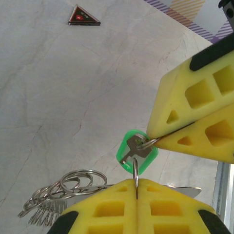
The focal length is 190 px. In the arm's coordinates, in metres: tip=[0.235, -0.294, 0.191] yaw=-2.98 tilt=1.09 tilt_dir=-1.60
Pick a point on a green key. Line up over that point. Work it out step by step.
Green key: at (138, 152)
Spot straight below the gripper: (88, 224)
Offset right in the image ≈ -0.002 m
Offset up in the image ≈ 0.017 m
Image right, in the arm's axes = (cos(yaw), sin(yaw)) = (cos(-2.98), sin(-2.98)) = (-0.987, -0.161)
Image up, in the arm's axes = (-sin(yaw), cos(yaw)) = (0.161, -0.987)
Move = offset right × image right + offset up × image up = -0.002 × (-0.987, -0.161) + 0.017 × (0.161, -0.987) = (0.005, -0.016) m
Target = tip + move = (0.235, -0.294) + (0.005, -0.016) = (0.240, -0.310) m
Distance to move = √(0.005² + (-0.016)²) = 0.017 m
Lined up before the move (within 0.02 m)? 0.017 < 0.02, so yes
